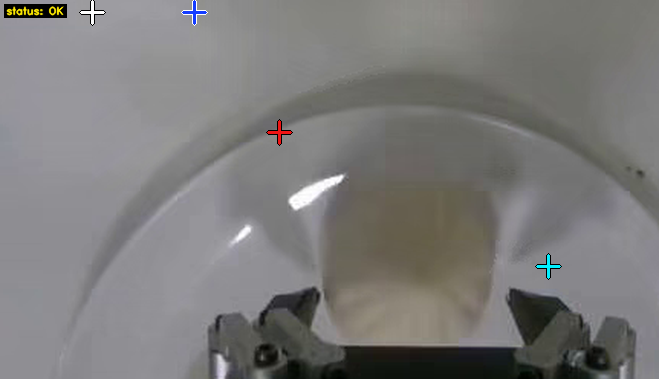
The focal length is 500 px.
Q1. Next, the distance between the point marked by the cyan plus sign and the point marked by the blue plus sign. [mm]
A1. Around 218 millimetres, point to point.

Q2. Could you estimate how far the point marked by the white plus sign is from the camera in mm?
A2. About 263 millimetres.

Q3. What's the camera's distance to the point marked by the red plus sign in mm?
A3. Roughly 231 millimetres from the viewpoint.

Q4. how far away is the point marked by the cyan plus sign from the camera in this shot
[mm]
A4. Estimated at 238 millimetres.

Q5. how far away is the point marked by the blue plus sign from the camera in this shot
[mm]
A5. Around 260 millimetres.

